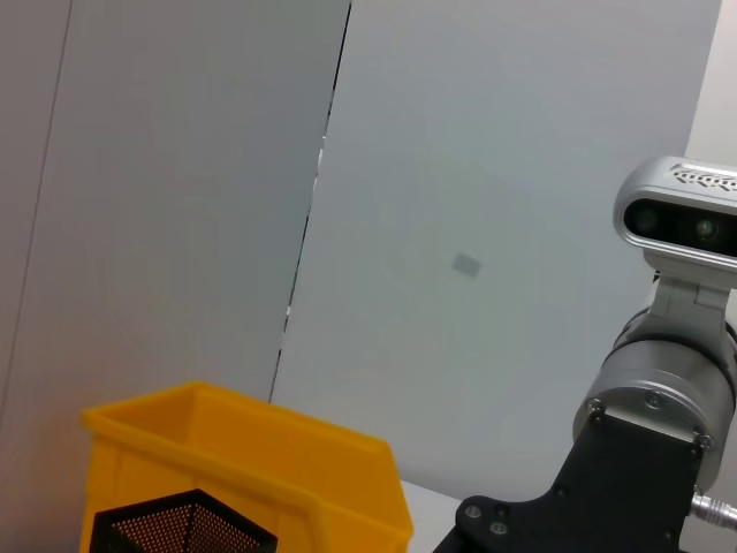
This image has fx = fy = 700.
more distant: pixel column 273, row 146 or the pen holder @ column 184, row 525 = pixel column 273, row 146
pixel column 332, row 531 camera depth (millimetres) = 552
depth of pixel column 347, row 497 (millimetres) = 552
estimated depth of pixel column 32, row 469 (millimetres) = 506
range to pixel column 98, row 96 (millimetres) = 486
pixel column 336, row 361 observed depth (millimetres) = 836
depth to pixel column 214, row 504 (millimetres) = 418
